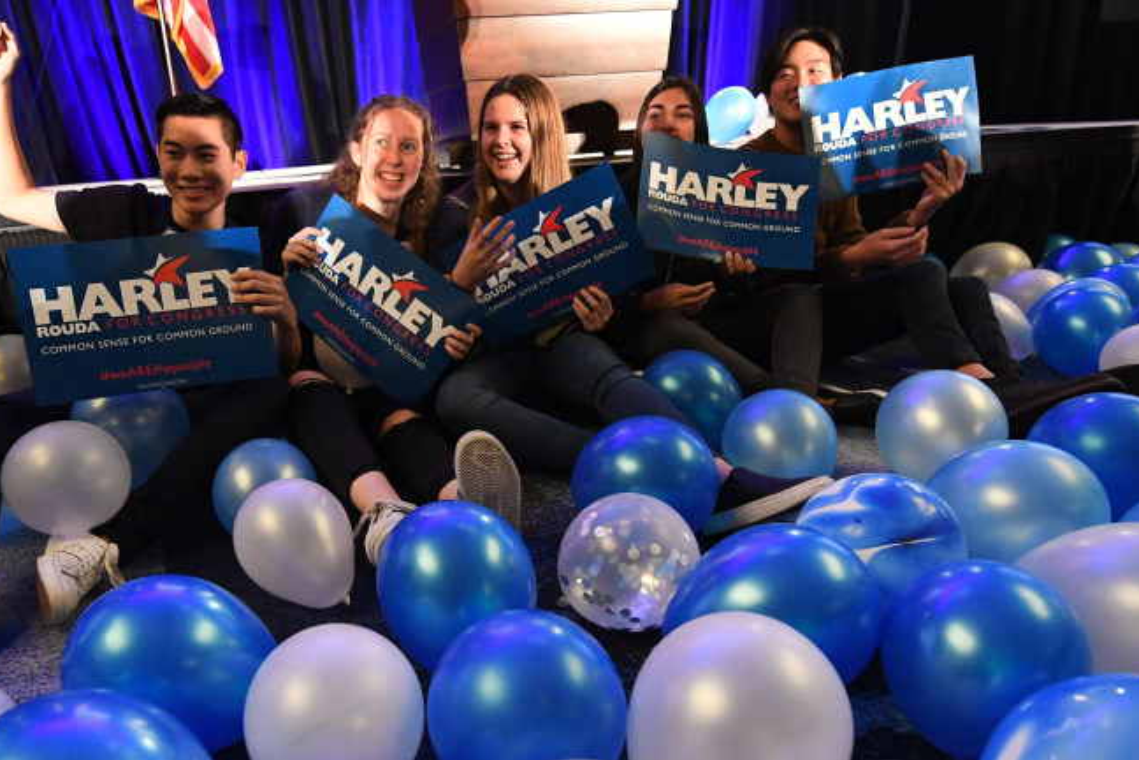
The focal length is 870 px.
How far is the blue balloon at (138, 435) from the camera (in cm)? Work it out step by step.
Edge pixels: (76, 402), (146, 480)
Physical size ≈ 21.3 cm
Size in the image = sqrt((146 - 76)^2 + (480 - 402)^2) = 105 px
Distance from the camera = focal length * physical size / size in the image = 870 * 21.3 / 105 = 176.5 cm
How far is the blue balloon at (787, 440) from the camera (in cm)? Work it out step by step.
Edge pixels: (721, 438), (838, 437)
Physical size ≈ 22.6 cm
Size in the image = sqrt((838 - 721)^2 + (438 - 437)^2) = 117 px
Distance from the camera = focal length * physical size / size in the image = 870 * 22.6 / 117 = 168.1 cm
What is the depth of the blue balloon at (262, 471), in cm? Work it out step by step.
Edge pixels: (213, 510), (303, 454)
Physical size ≈ 19.6 cm
Size in the image = sqrt((303 - 213)^2 + (510 - 454)^2) = 106 px
Distance from the camera = focal length * physical size / size in the image = 870 * 19.6 / 106 = 160.9 cm
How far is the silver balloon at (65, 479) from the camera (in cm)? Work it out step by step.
Edge pixels: (0, 479), (131, 479)
Physical size ≈ 22.9 cm
Size in the image = 131 - 0 = 131 px
Distance from the camera = focal length * physical size / size in the image = 870 * 22.9 / 131 = 152.1 cm
